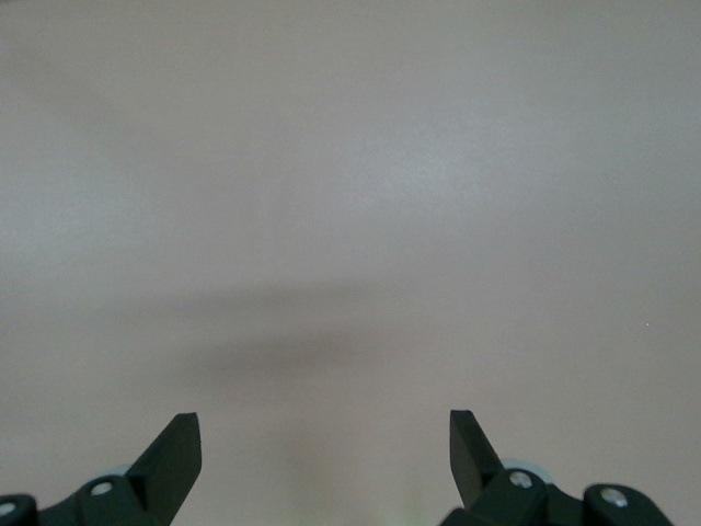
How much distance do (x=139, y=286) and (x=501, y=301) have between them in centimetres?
56.1

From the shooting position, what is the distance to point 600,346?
0.64 m

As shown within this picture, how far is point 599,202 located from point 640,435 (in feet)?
1.22

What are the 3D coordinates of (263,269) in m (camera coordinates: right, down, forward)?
(-0.138, 0.007, 0.651)

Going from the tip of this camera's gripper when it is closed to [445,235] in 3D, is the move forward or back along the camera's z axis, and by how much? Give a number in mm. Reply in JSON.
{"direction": "forward", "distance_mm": 470}

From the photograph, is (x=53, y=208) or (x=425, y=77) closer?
(x=425, y=77)

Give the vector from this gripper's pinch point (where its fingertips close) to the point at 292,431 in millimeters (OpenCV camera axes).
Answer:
(-86, 207, 514)

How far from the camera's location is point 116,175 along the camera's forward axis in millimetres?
645

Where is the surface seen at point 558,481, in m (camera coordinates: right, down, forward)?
(0.326, 0.345, 0.669)

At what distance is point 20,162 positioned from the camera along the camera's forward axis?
649mm

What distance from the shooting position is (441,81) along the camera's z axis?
61.0 cm

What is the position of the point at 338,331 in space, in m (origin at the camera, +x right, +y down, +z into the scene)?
(-0.022, 0.103, 0.657)

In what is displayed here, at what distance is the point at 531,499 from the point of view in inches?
3.82

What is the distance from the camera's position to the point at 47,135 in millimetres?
643

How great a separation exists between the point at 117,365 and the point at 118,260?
0.560 feet

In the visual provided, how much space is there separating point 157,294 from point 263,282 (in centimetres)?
17.1

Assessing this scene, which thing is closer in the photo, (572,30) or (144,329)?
(572,30)

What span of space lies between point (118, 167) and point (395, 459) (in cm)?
62.9

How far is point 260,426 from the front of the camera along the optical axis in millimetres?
679

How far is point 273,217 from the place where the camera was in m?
0.64

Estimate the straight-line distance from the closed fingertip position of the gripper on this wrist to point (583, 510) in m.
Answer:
0.09

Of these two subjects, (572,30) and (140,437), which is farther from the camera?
(140,437)

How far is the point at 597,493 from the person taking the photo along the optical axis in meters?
0.10

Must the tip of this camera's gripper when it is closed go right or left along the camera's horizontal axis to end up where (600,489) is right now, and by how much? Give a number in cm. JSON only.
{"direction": "right", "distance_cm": 6.8}

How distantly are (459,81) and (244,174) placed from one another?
343mm
